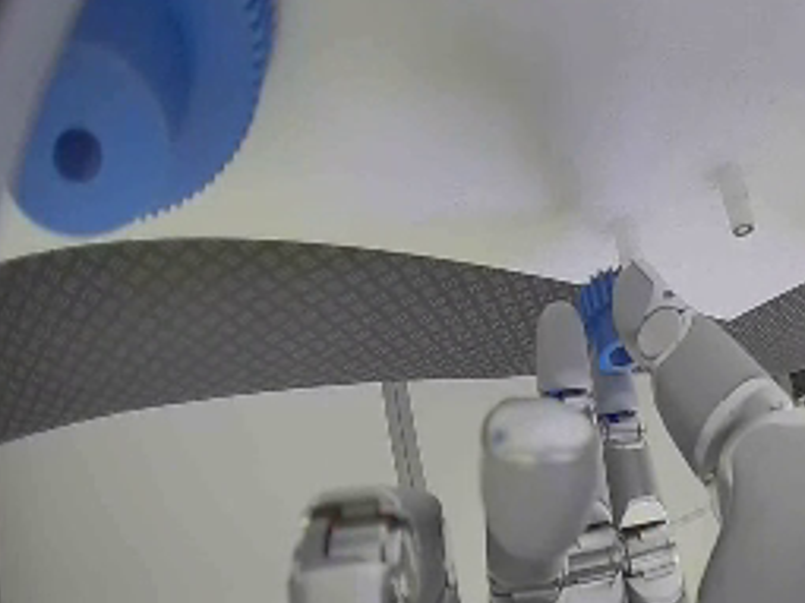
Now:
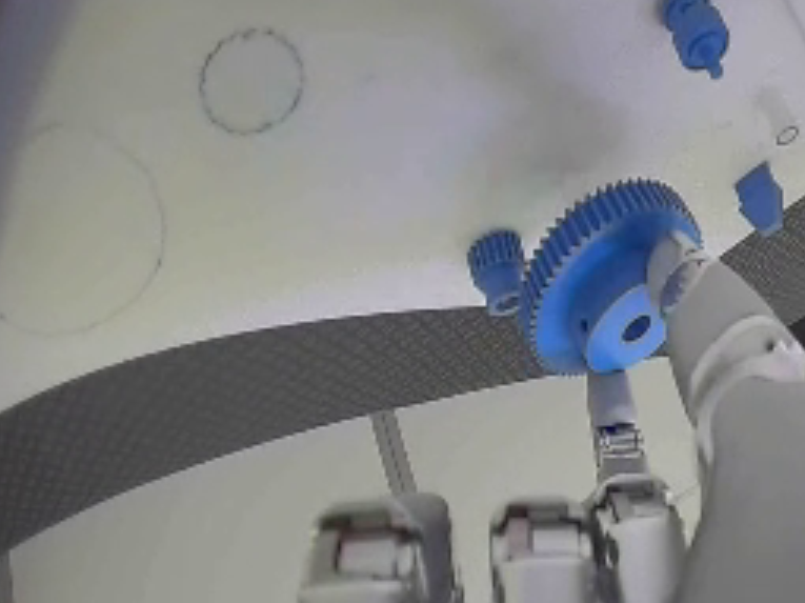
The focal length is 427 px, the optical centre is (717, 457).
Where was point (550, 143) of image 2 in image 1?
[735, 129]
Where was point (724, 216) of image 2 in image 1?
out of view
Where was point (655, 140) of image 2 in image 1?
out of view
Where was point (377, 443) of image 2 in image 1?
[386, 416]
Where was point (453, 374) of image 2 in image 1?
[519, 354]
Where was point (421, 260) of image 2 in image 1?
[554, 216]
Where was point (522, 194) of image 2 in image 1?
[682, 173]
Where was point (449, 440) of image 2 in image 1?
[463, 424]
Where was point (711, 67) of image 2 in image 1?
out of view
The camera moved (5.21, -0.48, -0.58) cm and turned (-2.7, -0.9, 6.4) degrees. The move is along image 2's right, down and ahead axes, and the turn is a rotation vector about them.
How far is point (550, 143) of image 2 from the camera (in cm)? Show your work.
Same point in image 1: (735, 129)
Lens distortion: too large to triangulate
Depth ~ 11.9 cm
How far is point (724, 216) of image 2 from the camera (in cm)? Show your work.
Same point in image 1: out of view, so can't triangulate
Depth ~ 23.1 cm
